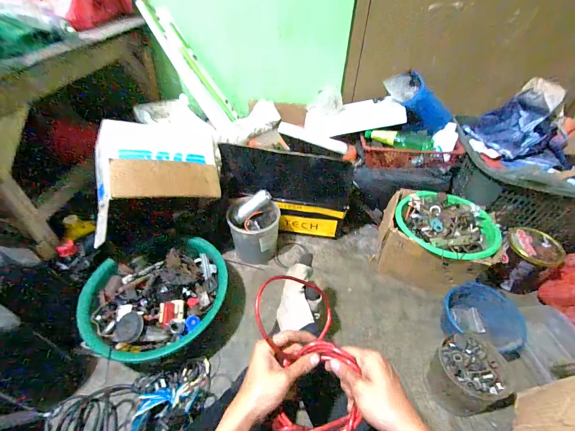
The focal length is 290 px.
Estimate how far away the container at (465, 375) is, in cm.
67.8
